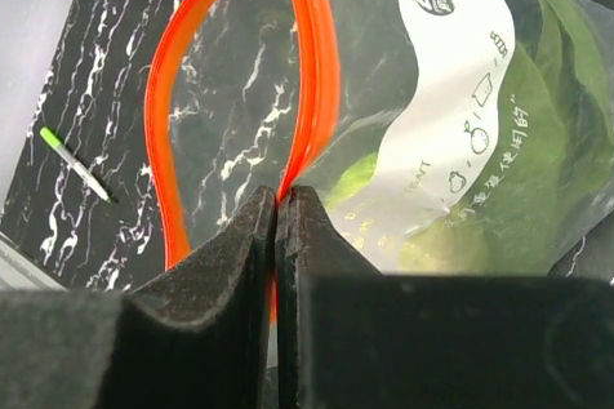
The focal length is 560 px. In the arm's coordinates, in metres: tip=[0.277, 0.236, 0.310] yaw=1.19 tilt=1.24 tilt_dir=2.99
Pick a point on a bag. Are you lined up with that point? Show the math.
Bag: pixel (485, 112)
Where the gripper would land if it went straight down: (527, 256)
Error right in the picture: about 0.041 m, after correcting for the viewing angle (in raw pixels, the point is left of the landing spot)
Error up in the picture: about 0.032 m
Picture right, in the arm's axes = (cos(yaw), sin(yaw)) = (cos(1.19), sin(1.19)) = (0.372, 0.928)
Picture up, in the arm's axes = (-sin(yaw), cos(yaw)) = (-0.928, 0.372)
Move = error right * picture right + error up * picture up = 0.041 * (0.372, 0.928) + 0.032 * (-0.928, 0.372) = (-0.014, 0.050) m
New position = tip + move = (0.277, 0.236) + (-0.014, 0.050) = (0.263, 0.286) m
Distance to move = sqrt((-0.014)^2 + 0.050^2) = 0.052 m
Lined up (within 0.02 m)? 0.052 >= 0.02, so no
